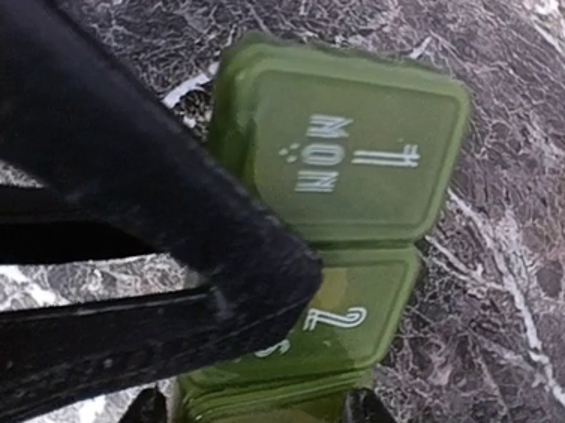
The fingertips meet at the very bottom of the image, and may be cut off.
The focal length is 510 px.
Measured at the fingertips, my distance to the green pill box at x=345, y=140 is 5.9 cm.
